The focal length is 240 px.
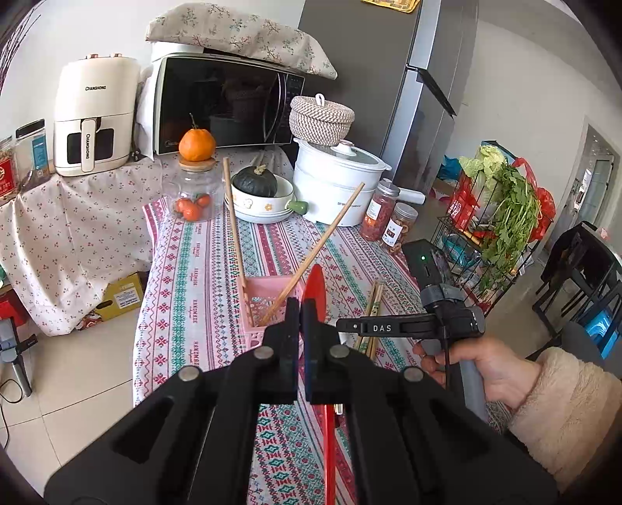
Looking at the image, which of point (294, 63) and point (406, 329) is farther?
point (294, 63)

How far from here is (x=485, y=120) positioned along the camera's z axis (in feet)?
6.044

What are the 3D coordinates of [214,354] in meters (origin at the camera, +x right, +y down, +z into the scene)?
(-0.109, 0.140, 0.267)

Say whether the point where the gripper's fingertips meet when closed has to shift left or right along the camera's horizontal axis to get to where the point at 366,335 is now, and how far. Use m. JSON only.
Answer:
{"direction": "right", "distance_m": 0.067}

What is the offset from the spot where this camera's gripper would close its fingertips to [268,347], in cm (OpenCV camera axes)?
(-1.1, 0.2, -5.1)

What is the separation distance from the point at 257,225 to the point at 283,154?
396 mm

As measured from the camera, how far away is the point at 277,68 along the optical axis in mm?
543

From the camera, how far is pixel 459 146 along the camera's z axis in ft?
7.252

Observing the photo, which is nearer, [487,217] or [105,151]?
[105,151]

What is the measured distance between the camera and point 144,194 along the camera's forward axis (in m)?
0.522

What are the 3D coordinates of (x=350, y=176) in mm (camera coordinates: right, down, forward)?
(108, -149, 499)

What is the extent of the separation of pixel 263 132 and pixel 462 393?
750 millimetres

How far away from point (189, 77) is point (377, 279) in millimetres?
609

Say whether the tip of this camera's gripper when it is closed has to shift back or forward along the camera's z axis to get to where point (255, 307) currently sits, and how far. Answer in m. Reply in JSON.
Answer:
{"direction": "forward", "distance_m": 0.131}

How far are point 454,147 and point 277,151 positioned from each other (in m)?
2.571

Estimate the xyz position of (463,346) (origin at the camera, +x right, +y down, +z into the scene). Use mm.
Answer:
(148, 92, 165)

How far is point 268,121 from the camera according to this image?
0.651 m

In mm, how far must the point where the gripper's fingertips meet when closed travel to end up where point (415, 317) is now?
126

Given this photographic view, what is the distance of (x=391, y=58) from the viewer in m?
0.565

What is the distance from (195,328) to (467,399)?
33.8 cm

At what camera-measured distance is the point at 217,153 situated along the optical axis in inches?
24.49

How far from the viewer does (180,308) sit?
12.05 inches

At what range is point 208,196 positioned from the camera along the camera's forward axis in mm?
530

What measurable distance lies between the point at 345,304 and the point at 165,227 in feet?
1.286

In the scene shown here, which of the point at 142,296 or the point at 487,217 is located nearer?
the point at 487,217

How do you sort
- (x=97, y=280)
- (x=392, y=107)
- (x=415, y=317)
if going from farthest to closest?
(x=392, y=107)
(x=97, y=280)
(x=415, y=317)

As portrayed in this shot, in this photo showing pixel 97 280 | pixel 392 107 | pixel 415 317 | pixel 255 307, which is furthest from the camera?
pixel 392 107
